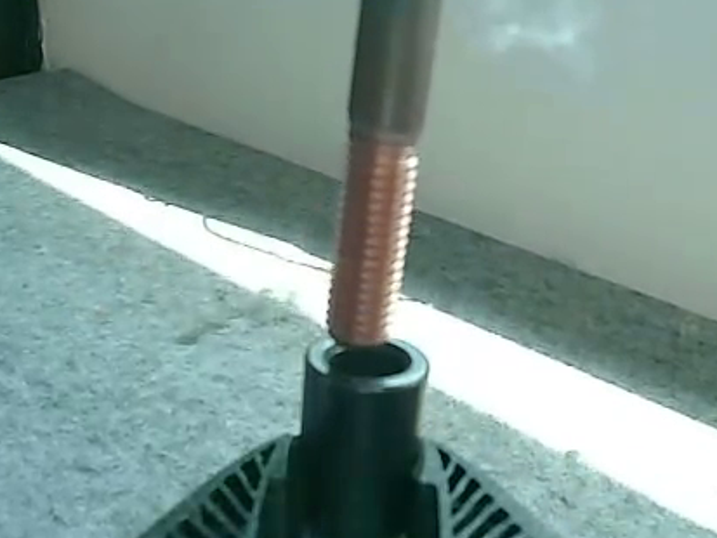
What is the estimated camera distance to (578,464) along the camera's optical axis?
1.086 ft

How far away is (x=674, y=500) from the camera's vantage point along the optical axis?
317mm

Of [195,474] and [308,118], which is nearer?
[195,474]

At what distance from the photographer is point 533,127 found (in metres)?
0.488

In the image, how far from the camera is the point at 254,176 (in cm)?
58.2

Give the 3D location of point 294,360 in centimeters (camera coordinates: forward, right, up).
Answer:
(38.0, -3.1, -4.4)

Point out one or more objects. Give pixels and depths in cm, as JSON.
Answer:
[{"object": "black sleeve", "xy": [361, 457], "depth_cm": 10.9}]

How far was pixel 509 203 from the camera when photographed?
0.515m

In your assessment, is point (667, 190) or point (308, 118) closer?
point (667, 190)

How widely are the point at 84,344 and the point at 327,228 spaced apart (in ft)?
0.620

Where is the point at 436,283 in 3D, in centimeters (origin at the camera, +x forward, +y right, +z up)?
(46.2, 4.6, -0.9)

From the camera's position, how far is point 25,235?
1.533 feet

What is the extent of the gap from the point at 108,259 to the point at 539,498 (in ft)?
0.899

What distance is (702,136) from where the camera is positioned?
1.414ft

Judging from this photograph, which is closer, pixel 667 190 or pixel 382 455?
pixel 382 455

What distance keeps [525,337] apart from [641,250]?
0.357ft

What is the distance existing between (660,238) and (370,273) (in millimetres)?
398

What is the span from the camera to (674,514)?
12.18 inches
